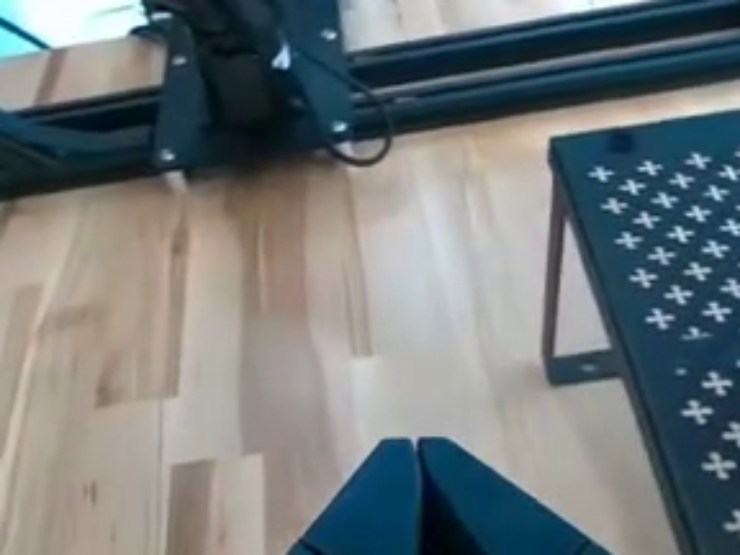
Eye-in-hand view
The camera sees point (155, 127) at a depth of 53.9 cm.
The depth of point (286, 19) is 49.5 cm.
Point (245, 96) lies at roughly 51.3 cm from the camera.
The distance from the camera to point (414, 330) is 42.0 cm.
Of point (289, 427) and point (679, 355), the camera is farther from point (289, 427).
